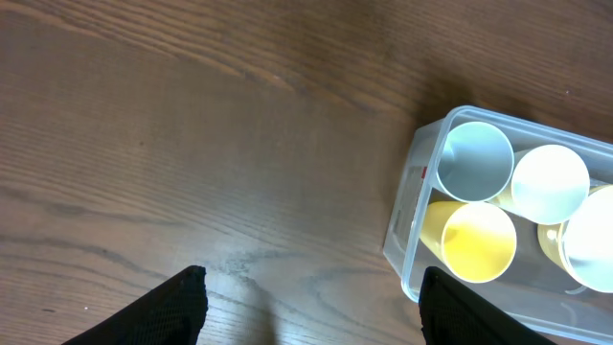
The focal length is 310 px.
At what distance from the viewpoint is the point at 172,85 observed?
349 millimetres

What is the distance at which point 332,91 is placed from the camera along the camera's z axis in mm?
363

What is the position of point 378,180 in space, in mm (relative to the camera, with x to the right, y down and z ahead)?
(84, 9, 373)

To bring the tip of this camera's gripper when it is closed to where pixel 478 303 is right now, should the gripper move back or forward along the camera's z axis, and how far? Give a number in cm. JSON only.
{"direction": "back", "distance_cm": 2.6}

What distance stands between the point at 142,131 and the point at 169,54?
0.092m

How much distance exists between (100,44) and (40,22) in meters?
0.064

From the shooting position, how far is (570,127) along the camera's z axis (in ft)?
1.271

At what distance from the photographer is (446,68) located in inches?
14.64

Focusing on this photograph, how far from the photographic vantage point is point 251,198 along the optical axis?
36.3 cm

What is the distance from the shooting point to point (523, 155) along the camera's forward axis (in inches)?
11.52

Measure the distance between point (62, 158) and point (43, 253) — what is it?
0.360 ft

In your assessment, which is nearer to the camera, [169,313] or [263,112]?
[169,313]

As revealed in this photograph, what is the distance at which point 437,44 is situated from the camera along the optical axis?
1.212ft

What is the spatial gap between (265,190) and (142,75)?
18.9cm

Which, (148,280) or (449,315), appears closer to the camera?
(449,315)

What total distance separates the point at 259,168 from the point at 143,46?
0.613 ft

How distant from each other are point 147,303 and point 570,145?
1.202 ft

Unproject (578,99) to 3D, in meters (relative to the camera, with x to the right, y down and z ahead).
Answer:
(0.340, -0.092, 0.387)

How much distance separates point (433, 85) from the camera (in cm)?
37.2

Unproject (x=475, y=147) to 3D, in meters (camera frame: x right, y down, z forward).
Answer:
(0.174, -0.027, 0.324)

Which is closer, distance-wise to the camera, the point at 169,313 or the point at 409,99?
the point at 169,313

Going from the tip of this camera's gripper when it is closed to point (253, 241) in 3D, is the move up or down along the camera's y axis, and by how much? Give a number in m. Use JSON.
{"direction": "down", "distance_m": 0.046}

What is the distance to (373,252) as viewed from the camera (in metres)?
0.377

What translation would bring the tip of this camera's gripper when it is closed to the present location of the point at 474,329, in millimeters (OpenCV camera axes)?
(36, -1, -30)

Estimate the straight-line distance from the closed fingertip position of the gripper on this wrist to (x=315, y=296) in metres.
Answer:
0.302
